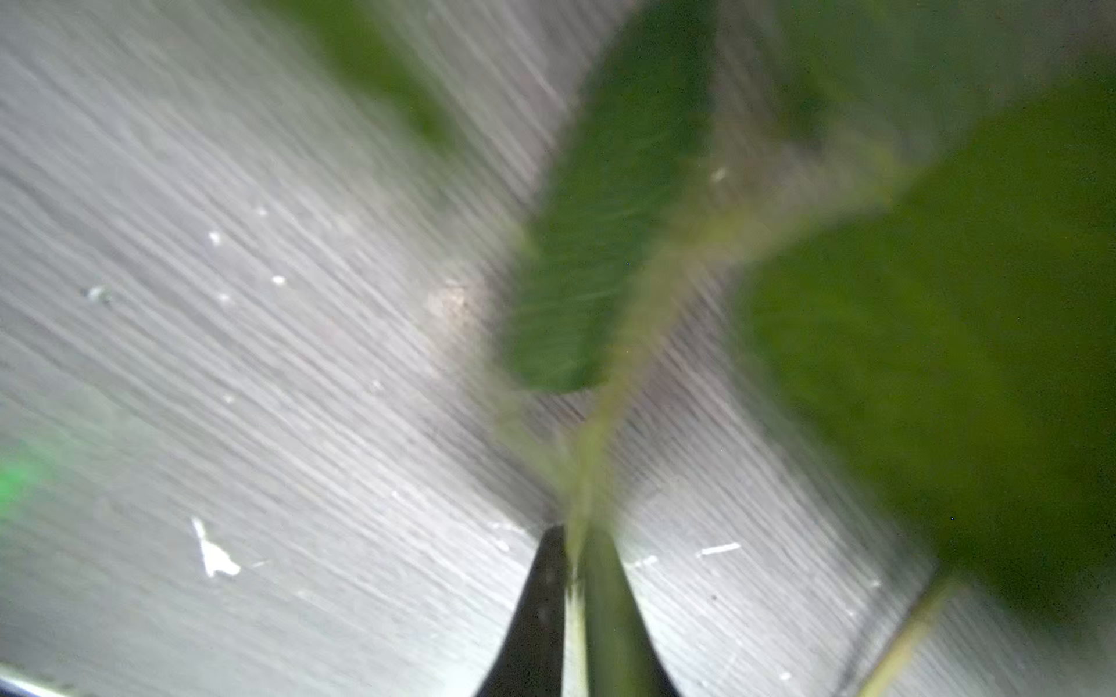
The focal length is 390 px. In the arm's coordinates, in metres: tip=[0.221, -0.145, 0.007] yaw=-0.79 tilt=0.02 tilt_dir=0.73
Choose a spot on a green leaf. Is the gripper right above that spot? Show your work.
Green leaf: pixel (637, 134)
Spot straight below the gripper: (569, 548)
Offset right in the picture ≈ 0.010 m
Offset up in the picture ≈ 0.086 m
Picture right, in the arm's axes = (cos(yaw), sin(yaw)) = (cos(-0.79), sin(-0.79)) = (0.704, -0.710)
Picture up, in the arm's axes = (-sin(yaw), cos(yaw)) = (0.710, 0.704)
Move = offset right · picture right + offset up · picture up = 0.010 · (0.704, -0.710) + 0.086 · (0.710, 0.704) = (0.068, 0.053) m
Goal = tip + move = (0.221, -0.145) + (0.068, 0.053) = (0.289, -0.092) m
Length of the move = √(0.068² + 0.053²) = 0.086 m
Lined up (within 0.02 m)? 0.086 ≥ 0.02, so no
